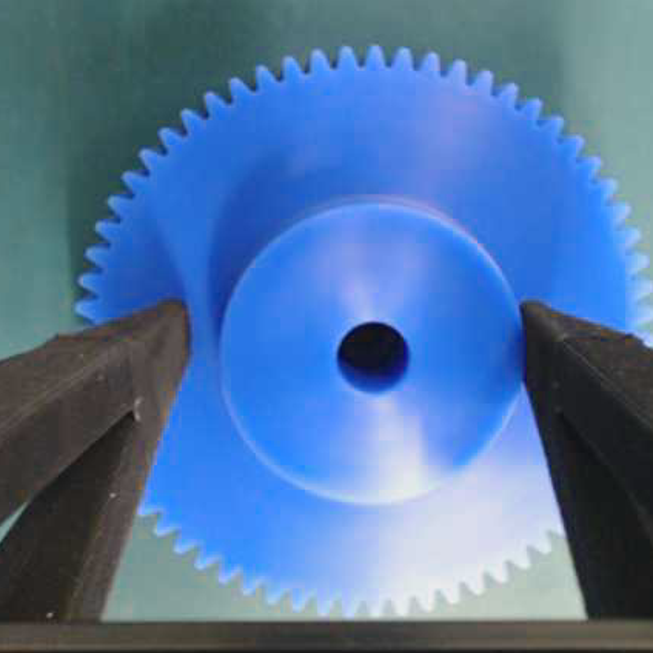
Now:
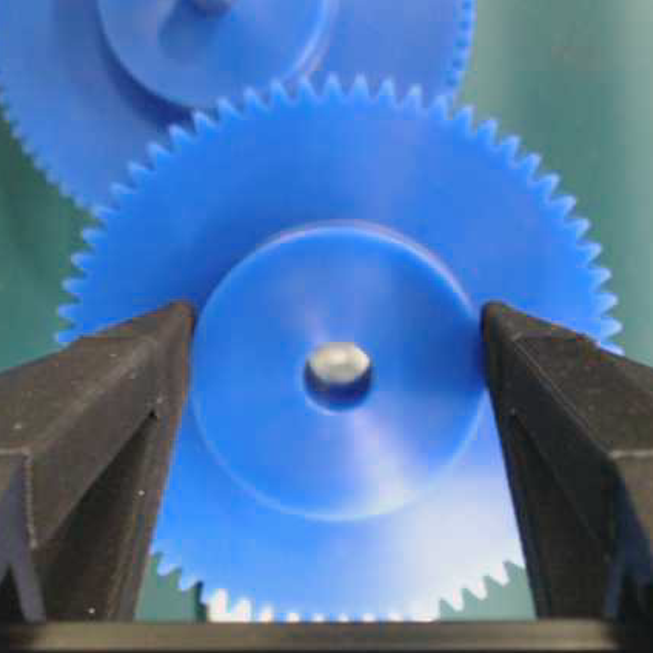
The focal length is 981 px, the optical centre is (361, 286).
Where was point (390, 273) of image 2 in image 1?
moved
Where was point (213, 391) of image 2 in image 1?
moved
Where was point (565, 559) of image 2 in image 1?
on the gripper
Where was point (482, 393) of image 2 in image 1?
moved
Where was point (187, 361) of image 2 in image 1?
moved
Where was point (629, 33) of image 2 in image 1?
out of view
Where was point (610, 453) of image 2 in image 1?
on the gripper
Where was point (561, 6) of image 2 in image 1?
out of view
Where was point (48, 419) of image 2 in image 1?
on the gripper
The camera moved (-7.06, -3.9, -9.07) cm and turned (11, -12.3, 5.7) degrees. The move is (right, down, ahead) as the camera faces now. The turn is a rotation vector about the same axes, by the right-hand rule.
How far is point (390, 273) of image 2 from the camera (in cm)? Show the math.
Match in image 1: it moved, so can't triangulate
Depth by eye ≈ 16.3 cm
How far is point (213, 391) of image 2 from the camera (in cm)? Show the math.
Match in image 1: it moved, so can't triangulate
Depth by eye ≈ 16.7 cm
